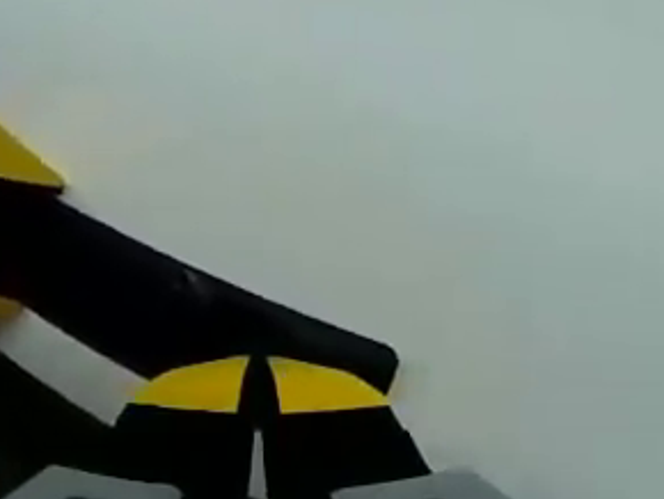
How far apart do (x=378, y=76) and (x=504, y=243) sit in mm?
67

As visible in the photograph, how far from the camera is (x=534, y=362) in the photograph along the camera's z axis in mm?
147

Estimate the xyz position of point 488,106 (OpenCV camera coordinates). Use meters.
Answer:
(0.052, -0.044, 0.147)

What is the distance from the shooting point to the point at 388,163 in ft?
0.486

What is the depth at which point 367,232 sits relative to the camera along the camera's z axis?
0.487 feet

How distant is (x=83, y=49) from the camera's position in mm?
151

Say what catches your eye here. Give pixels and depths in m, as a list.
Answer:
- remote (147,289): 0.142 m

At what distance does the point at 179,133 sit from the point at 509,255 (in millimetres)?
114

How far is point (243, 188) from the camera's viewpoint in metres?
0.150

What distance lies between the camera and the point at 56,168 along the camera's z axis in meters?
0.151

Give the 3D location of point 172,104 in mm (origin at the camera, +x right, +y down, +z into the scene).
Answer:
(-53, -48, 150)

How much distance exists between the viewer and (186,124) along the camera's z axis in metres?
0.150

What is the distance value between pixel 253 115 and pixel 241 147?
1.1cm

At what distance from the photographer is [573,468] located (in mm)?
147

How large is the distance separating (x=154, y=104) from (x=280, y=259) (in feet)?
0.222
